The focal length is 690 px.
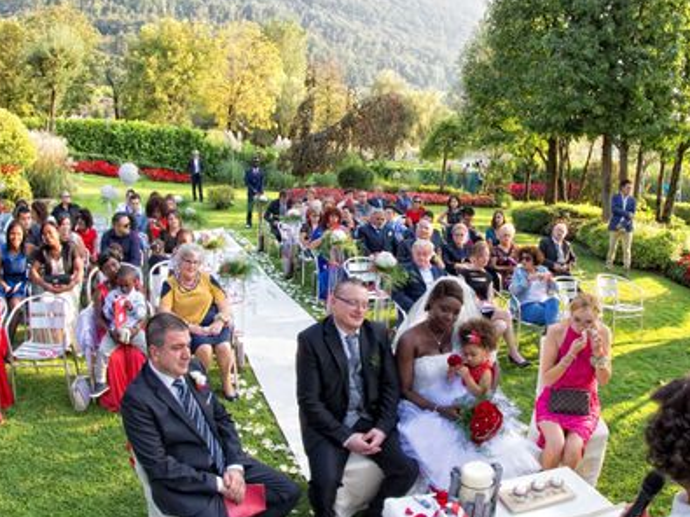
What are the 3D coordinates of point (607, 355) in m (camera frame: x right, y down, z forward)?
(1.96, 0.73, 4.99)

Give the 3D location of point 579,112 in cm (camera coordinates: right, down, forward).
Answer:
(576, -359, 1635)

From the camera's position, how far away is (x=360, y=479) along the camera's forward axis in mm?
4960

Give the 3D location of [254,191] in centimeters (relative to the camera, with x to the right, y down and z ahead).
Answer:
(-231, -175, 1812)

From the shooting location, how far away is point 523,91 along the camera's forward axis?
1880cm

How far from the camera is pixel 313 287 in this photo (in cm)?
1221

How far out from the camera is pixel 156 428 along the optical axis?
435 centimetres

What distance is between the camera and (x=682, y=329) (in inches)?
411

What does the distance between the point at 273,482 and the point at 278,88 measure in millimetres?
42820

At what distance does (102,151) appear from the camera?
114 feet

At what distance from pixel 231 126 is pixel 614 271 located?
32552mm

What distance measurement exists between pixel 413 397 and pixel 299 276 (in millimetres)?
7984

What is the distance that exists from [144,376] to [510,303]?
19.4 ft

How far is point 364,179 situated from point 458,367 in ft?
65.6

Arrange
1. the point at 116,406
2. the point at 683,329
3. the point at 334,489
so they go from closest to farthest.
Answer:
the point at 334,489, the point at 116,406, the point at 683,329

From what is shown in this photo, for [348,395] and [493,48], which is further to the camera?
[493,48]

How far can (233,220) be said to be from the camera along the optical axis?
19574mm

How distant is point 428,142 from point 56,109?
22.4 m

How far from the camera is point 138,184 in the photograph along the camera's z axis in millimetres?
29183

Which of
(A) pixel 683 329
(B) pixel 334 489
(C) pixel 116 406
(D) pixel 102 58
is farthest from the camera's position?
(D) pixel 102 58

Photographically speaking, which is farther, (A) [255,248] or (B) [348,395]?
(A) [255,248]

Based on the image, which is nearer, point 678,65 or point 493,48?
point 678,65

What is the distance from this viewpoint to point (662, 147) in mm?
17365
